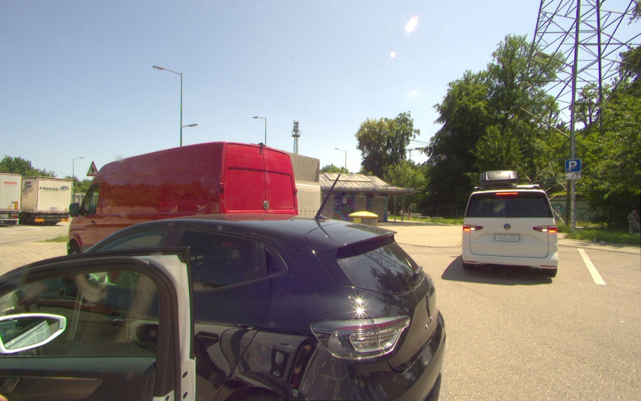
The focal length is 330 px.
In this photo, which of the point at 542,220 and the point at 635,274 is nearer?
the point at 542,220

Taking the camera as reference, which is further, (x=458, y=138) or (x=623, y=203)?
(x=458, y=138)

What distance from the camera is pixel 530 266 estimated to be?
6634 mm

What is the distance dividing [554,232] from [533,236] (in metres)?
0.37

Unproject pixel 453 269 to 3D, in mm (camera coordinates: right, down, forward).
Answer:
(3192, 1445, 7909)

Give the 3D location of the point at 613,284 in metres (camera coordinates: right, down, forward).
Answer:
(5.78, 1.47, 6.48)

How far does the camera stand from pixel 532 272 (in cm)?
758

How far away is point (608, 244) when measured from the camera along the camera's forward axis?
13457 mm

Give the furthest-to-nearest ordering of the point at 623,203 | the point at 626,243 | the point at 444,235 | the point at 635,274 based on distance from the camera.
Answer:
the point at 623,203, the point at 444,235, the point at 626,243, the point at 635,274

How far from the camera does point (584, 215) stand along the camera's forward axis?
30328 mm

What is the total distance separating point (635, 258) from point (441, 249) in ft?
18.0

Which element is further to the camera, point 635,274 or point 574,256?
point 574,256

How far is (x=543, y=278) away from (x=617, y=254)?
6252 millimetres

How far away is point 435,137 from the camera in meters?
55.8

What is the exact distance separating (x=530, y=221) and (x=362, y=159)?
2314 inches

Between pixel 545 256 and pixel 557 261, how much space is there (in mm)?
217

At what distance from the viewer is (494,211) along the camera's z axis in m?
7.12

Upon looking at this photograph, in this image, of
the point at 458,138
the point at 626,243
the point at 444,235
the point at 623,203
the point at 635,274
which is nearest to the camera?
the point at 635,274

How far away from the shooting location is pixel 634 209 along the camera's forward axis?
80.0 ft

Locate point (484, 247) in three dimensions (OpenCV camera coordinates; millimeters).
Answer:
(3554, 847, 7134)

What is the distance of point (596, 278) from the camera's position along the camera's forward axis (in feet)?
23.0

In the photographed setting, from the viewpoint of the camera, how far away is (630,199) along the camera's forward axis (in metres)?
24.3

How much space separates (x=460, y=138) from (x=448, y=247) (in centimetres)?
4517
